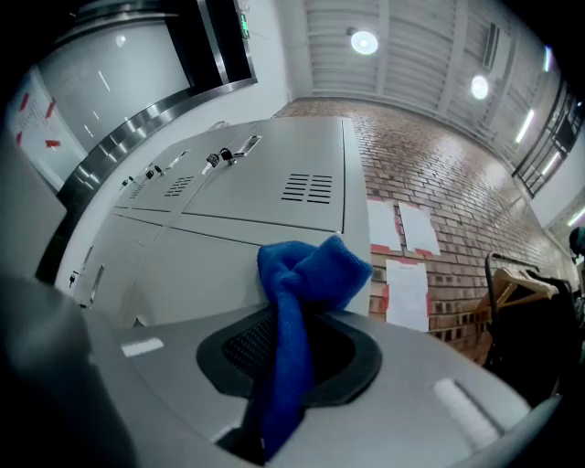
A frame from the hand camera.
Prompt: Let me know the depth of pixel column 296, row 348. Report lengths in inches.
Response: About 3.0 inches

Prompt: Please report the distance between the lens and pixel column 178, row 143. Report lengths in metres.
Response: About 0.489 metres

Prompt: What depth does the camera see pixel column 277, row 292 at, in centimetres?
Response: About 9.9 centimetres

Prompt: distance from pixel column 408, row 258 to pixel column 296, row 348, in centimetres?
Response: About 67.9 centimetres

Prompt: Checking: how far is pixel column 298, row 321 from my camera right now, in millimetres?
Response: About 89 millimetres

